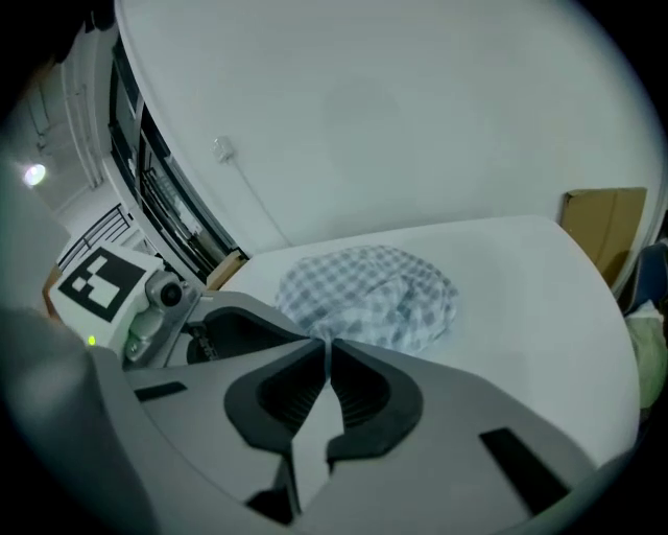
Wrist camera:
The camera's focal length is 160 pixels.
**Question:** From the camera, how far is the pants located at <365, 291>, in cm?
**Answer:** About 20.0 cm

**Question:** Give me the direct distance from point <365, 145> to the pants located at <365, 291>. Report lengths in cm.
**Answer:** About 38.9 cm

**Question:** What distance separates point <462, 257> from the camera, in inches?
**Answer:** About 8.1 in

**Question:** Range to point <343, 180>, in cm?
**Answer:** About 44.9 cm

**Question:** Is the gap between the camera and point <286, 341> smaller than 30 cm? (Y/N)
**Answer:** Y

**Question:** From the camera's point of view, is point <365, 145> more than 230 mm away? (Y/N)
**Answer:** Y

